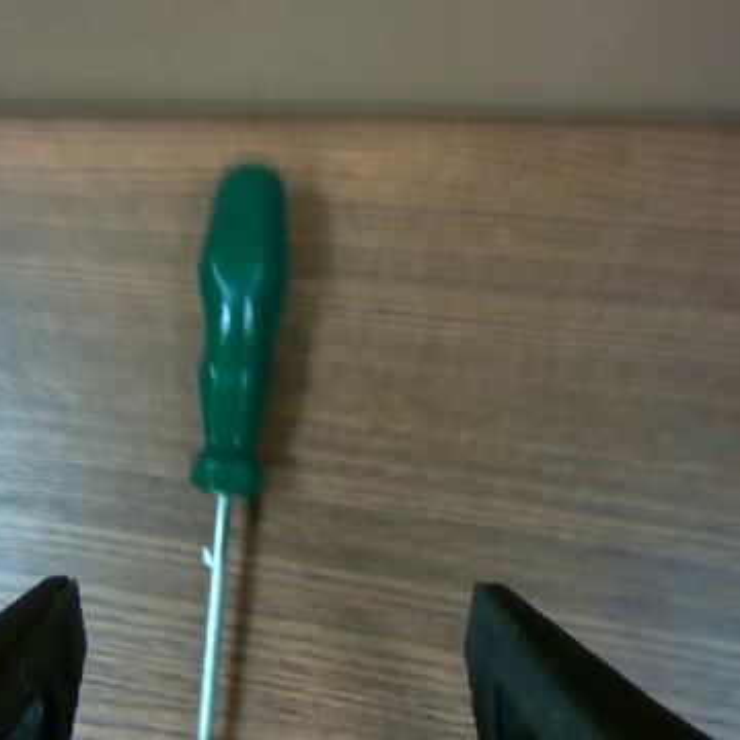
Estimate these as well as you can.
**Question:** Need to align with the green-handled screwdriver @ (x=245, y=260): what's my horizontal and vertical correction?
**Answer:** Jog 0.7 cm left and 3.2 cm up.

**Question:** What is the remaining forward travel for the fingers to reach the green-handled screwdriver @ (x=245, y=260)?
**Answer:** 7.2 cm more.

